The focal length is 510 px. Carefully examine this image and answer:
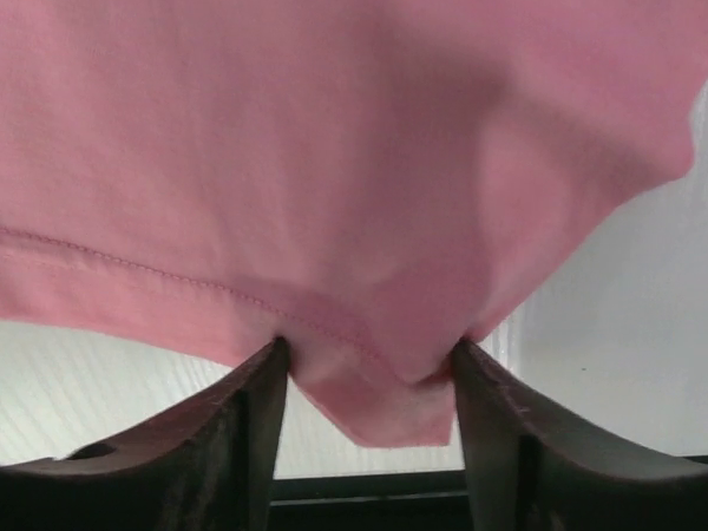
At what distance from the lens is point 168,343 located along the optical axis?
149mm

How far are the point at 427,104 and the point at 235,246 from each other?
5.9 centimetres

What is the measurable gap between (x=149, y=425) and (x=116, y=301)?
0.213 feet

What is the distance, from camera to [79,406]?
170mm

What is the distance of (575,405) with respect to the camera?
16.1 centimetres

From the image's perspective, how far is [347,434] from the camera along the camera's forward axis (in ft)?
0.524

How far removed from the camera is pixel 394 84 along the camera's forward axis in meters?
0.108

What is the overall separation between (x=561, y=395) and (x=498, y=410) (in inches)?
3.27

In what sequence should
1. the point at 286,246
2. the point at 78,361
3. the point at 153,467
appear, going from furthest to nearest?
the point at 78,361 → the point at 286,246 → the point at 153,467

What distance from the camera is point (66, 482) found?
45 mm

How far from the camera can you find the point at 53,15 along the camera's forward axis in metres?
0.105

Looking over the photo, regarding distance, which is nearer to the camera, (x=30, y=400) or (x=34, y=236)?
(x=34, y=236)

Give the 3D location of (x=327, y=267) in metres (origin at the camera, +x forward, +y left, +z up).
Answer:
(0.131, 0.007, 0.000)

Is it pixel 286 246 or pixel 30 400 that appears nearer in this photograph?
pixel 286 246

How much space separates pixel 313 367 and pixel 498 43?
9.6 cm

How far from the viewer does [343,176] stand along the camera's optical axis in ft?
0.393

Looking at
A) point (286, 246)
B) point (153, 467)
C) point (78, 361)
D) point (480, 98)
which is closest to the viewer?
point (153, 467)

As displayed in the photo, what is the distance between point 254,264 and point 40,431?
0.108 meters

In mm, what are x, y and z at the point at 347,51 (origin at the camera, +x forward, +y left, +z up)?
(106, 1, 44)

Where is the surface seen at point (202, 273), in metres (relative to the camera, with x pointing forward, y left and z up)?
(0.136, 0.039, -0.002)

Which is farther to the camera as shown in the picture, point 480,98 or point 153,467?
point 480,98

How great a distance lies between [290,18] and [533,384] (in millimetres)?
123

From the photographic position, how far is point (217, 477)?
0.078 meters
